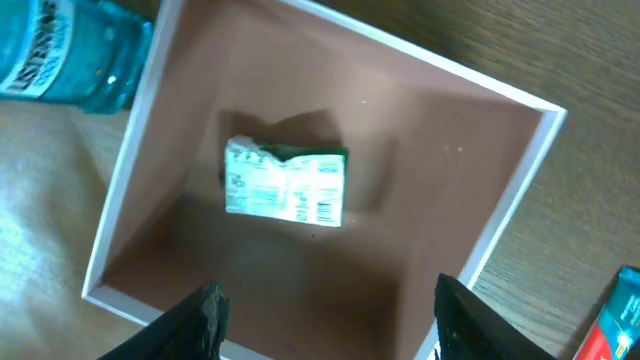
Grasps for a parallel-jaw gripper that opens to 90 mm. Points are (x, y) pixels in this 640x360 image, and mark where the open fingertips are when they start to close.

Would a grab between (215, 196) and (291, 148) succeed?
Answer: No

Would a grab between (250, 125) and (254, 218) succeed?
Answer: Yes

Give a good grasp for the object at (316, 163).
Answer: [[279, 122], [302, 234]]

